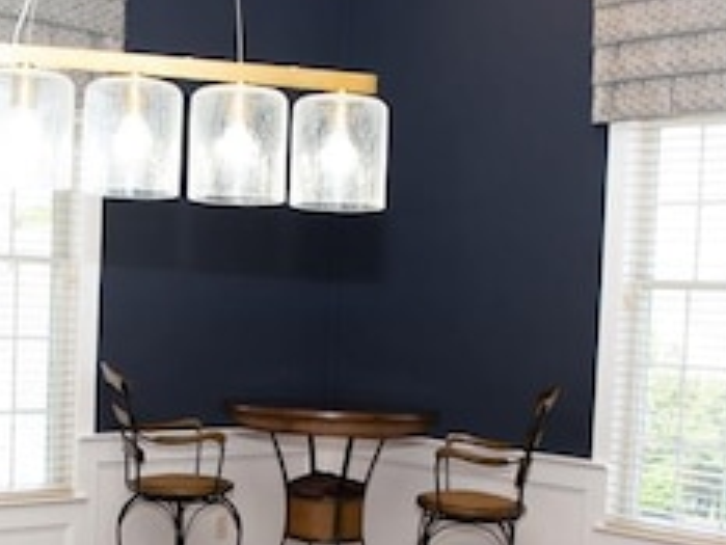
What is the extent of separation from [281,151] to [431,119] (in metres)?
3.33

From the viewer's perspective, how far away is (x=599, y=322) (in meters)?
5.32

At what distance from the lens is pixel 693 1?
200 inches

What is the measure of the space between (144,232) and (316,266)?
96 cm

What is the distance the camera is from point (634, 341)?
5.26 meters

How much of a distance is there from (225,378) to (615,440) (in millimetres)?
1782

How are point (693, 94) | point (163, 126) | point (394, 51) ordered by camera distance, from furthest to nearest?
point (394, 51) → point (693, 94) → point (163, 126)

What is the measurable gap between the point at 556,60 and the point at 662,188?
72 centimetres

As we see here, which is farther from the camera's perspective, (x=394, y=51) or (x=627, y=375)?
(x=394, y=51)

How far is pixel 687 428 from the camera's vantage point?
510cm

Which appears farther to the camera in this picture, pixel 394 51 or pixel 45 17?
pixel 394 51

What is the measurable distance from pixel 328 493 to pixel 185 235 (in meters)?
1.30

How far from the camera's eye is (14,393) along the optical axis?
5.28m

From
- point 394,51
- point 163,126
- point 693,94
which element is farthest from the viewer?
point 394,51

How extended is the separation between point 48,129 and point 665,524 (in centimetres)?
335

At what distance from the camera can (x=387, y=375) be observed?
6124mm

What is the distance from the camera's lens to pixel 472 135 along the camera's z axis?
5852mm

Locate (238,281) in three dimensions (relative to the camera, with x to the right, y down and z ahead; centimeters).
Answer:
(-57, 5, 603)

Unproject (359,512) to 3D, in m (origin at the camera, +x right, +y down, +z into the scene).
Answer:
(-0.01, 1.07, 5.88)

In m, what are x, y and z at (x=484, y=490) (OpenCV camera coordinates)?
(0.51, 0.92, 5.61)

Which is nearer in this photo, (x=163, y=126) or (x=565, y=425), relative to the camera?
(x=163, y=126)

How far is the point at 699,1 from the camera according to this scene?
199 inches

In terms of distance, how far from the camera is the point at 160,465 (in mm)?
5708
